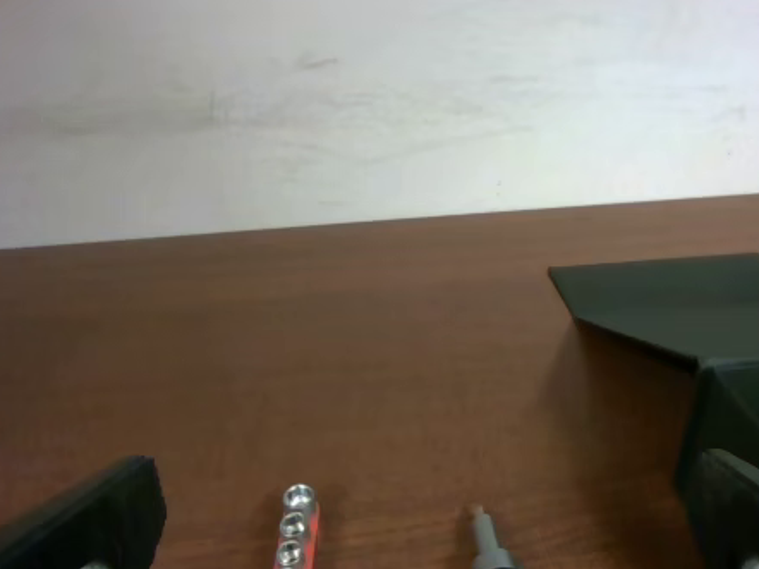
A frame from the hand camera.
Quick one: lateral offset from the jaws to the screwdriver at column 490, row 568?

Right 2.7 centimeters.

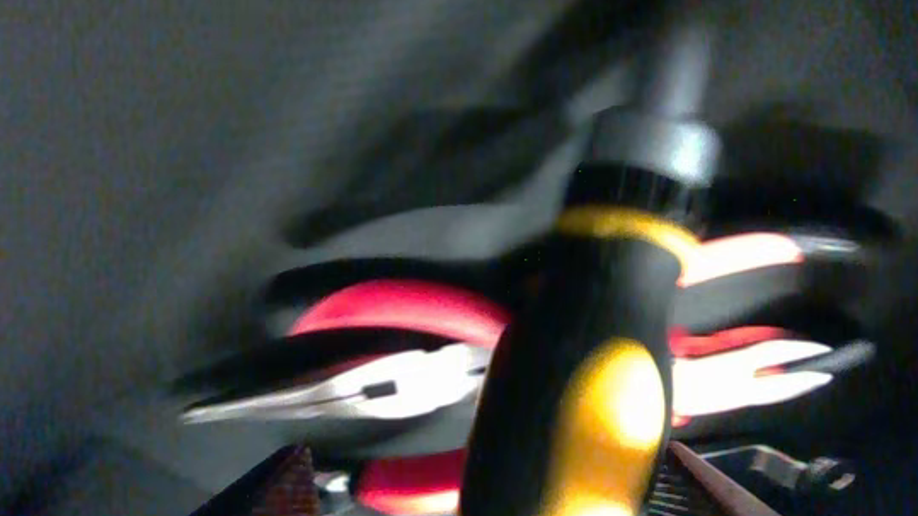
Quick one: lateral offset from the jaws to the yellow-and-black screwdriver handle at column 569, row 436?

Right 1.3 centimeters.

